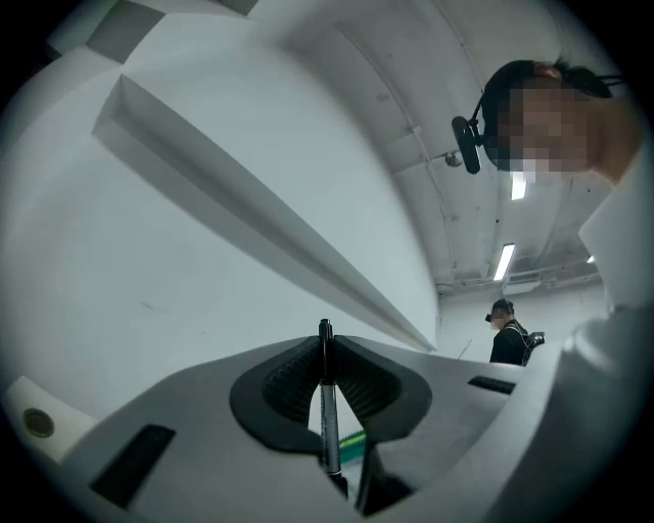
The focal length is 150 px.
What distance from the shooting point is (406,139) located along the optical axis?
4.285ft

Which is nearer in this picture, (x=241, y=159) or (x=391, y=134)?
(x=241, y=159)

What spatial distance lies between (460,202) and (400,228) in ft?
5.143

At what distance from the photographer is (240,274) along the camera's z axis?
48.0 cm

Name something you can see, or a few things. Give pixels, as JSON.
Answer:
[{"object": "dark pen", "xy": [327, 409]}]

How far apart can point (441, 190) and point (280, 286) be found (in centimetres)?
256.6

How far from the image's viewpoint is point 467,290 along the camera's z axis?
347.8 centimetres

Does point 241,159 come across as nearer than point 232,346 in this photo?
Yes

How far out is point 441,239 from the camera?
93.58 inches

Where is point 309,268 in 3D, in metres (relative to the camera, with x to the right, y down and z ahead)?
(-0.080, 0.027, 0.712)

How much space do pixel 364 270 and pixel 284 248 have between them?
399 mm

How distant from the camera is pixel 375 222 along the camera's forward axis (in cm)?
97.9

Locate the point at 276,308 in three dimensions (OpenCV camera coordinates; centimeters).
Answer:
(-18.9, 17.7, 55.6)

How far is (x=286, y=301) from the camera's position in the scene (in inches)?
23.41

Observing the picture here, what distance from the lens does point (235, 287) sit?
45.9 cm

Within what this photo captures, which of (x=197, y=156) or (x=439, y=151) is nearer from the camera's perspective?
(x=197, y=156)

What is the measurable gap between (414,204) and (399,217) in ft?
2.671

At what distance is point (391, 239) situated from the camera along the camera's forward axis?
1183mm
